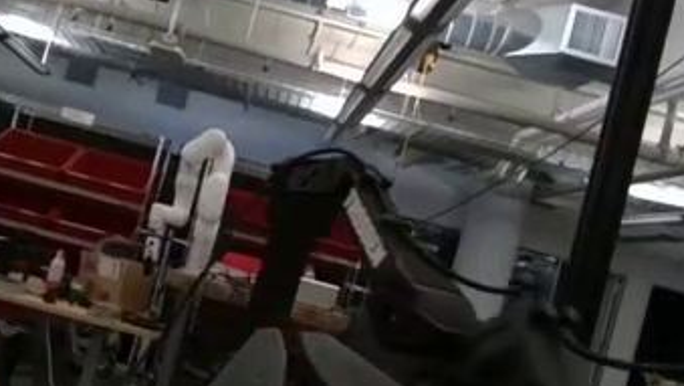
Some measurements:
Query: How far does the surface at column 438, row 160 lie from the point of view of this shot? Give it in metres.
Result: ~5.19 m.
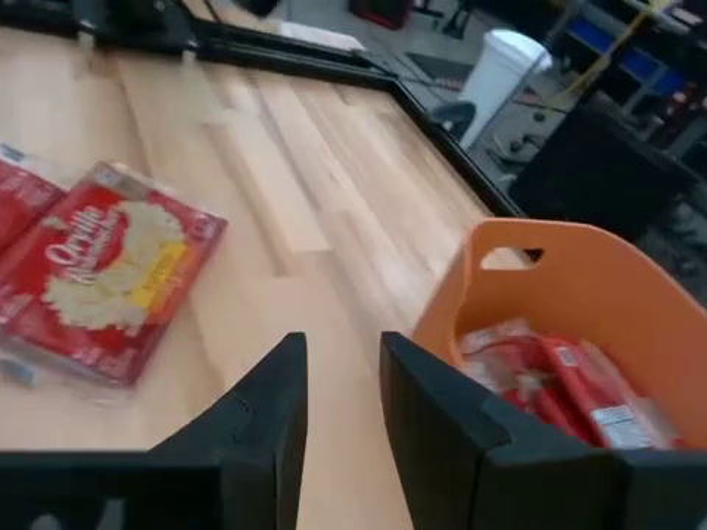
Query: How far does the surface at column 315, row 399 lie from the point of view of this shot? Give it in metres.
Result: ~0.30 m.
